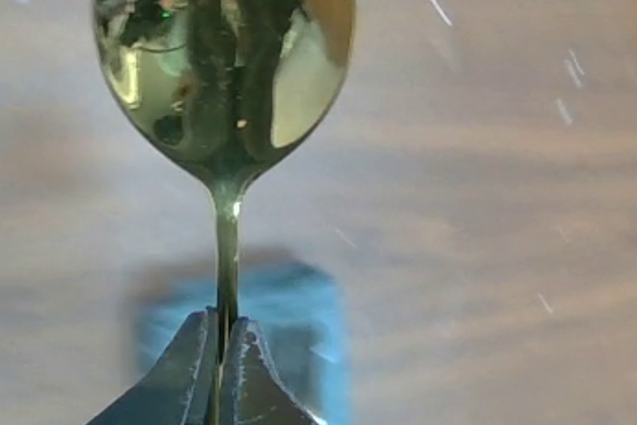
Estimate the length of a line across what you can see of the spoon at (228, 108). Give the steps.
True size ≈ 3.9 cm
Endpoints: (152, 142), (349, 55)
Size in pixels = √((349 - 152)² + (142 - 55)²) = 215 px
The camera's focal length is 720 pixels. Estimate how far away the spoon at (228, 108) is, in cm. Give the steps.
Depth = focal length · true size / size in pixels = 720 · 3.9 / 215 = 13.1 cm
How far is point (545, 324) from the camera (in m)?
0.36
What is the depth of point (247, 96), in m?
0.13
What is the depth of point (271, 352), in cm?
27.7
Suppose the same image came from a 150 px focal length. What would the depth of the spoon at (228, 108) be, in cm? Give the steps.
Depth = focal length · true size / size in pixels = 150 · 3.9 / 215 = 2.7 cm
